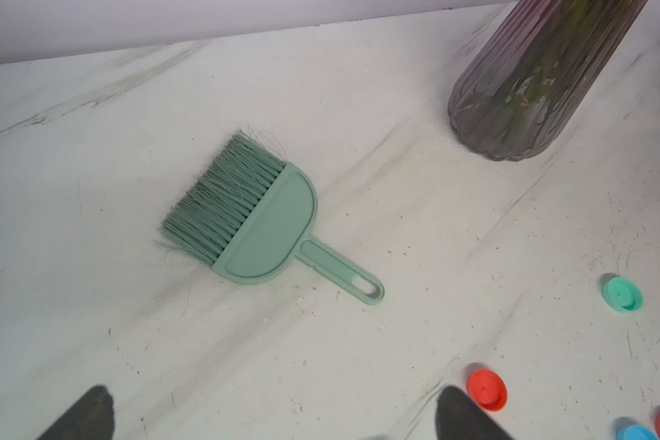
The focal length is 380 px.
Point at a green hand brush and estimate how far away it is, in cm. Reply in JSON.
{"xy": [241, 221], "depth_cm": 34.5}
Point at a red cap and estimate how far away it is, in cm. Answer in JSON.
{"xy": [486, 387], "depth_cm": 28.7}
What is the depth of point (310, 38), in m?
0.462
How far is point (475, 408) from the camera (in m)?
0.084
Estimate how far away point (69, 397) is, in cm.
28.8
